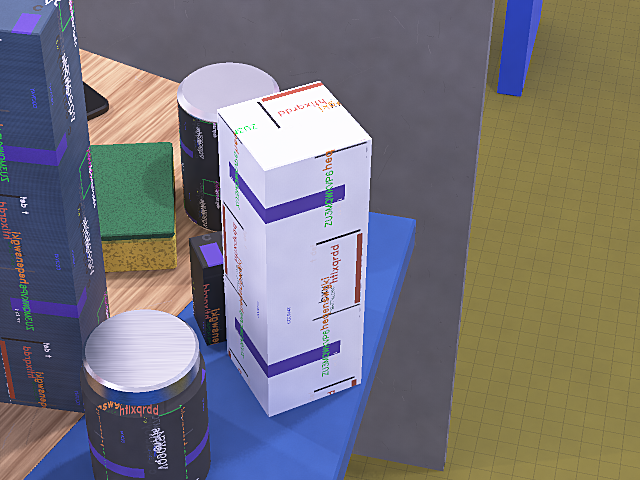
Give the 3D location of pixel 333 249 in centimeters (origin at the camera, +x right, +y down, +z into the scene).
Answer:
(0.8, 0.6, 85.4)

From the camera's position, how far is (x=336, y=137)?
2.665 feet

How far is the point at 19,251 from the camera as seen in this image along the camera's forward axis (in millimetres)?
836

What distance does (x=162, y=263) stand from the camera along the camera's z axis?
3.358 ft

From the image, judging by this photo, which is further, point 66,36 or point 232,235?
point 232,235

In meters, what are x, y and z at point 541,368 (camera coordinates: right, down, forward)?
(0.295, 0.171, 1.880)

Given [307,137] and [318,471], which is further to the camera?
[318,471]

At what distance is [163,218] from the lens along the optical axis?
101.6 cm

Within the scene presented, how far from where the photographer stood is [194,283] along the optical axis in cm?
96.3

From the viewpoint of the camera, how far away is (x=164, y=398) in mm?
803

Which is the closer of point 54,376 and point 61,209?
point 61,209

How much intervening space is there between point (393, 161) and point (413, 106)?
74 mm

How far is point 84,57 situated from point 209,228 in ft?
0.883

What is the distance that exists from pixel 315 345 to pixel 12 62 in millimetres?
274

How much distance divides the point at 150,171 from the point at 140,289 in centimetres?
9.8

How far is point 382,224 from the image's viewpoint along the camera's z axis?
1.073 metres

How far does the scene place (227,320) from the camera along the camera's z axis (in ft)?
3.090

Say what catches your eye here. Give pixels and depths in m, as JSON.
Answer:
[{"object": "box", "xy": [294, 243], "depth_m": 0.835}, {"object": "sponge", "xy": [136, 205], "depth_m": 1.027}]
